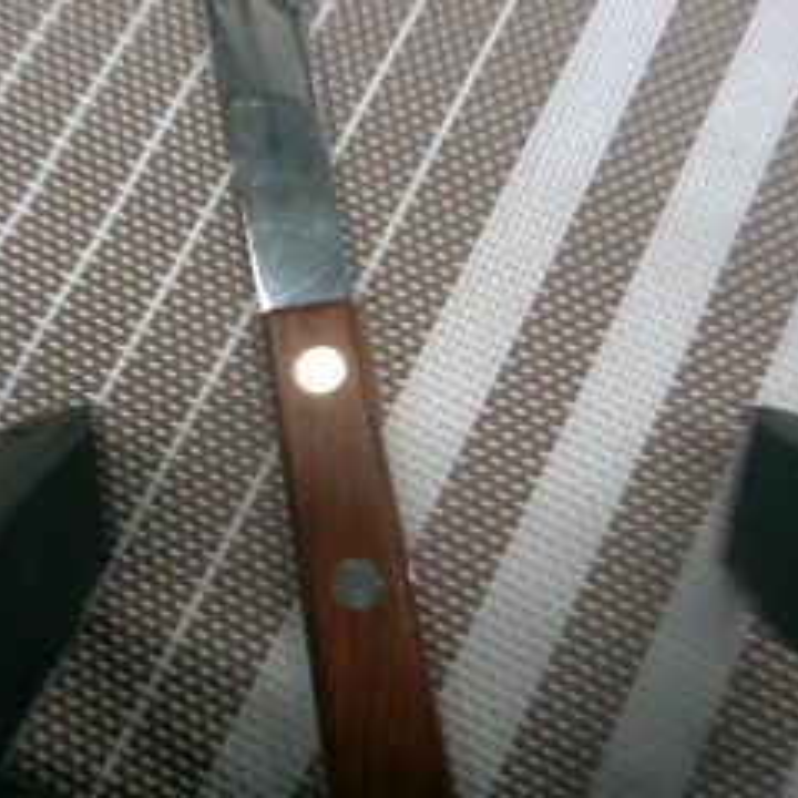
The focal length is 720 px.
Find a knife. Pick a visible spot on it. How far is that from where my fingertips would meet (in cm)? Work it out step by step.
Where the fingertips would meet: at (404, 454), depth ≈ 11.2 cm
Knife: at (334, 500), depth ≈ 8.1 cm
Ahead = object depth - fingertip depth = 8.1 - 11.2 = -3.1 cm
Right of the fingertips ≈ -1.0 cm
Down from the fingertips ≈ 0.3 cm
Distance = sqrt(ahead^2 + right^2 + down^2) = sqrt((-3.1)^2 + (-1.0)^2 + 0.3^2) = 3.3 cm
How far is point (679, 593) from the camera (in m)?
0.10
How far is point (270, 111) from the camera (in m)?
0.10
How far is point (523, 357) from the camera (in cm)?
10.2
